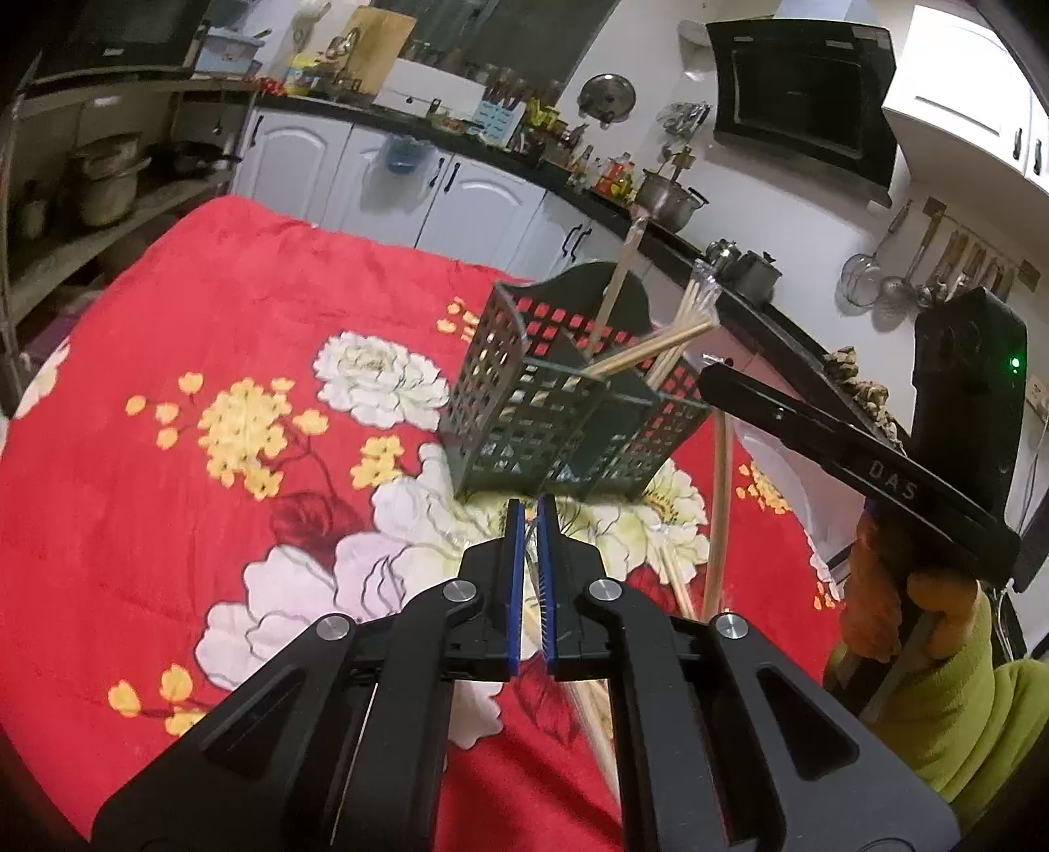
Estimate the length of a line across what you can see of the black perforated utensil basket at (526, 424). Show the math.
True size ≈ 16.9 cm
Opposite edges: (573, 496), (575, 267)
Size in pixels = √((575 − 573)² + (496 − 267)²) = 229 px
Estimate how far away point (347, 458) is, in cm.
23.6
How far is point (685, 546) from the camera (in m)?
0.321
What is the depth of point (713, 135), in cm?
129.0
